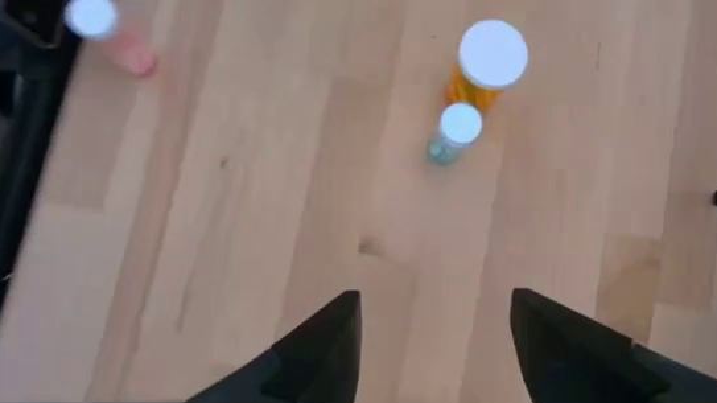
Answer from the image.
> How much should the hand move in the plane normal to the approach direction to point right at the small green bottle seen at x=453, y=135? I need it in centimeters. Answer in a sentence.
To line the gripper up with the small green bottle seen at x=453, y=135 in its own frame, it should move 2.4 centimeters right and 2.0 centimeters up.
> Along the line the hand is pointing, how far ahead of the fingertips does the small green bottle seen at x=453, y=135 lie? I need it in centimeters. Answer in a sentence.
Along where the gripper points, the separation between its tips and the small green bottle seen at x=453, y=135 is 17.9 centimeters.
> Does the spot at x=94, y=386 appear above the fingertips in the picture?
No.
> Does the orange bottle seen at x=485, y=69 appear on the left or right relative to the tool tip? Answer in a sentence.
Relative to the end effector, the orange bottle seen at x=485, y=69 falls on the right.
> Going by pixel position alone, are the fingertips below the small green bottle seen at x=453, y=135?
Yes.
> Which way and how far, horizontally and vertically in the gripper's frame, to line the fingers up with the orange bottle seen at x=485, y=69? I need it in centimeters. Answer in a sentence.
The alignment correction needed for the orange bottle seen at x=485, y=69 in gripper coordinates is 4.4 centimeters right and 6.0 centimeters up.
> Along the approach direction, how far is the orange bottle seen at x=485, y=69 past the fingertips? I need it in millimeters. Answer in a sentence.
The gripper's remaining advance to be level with the orange bottle seen at x=485, y=69 is 195 millimeters.
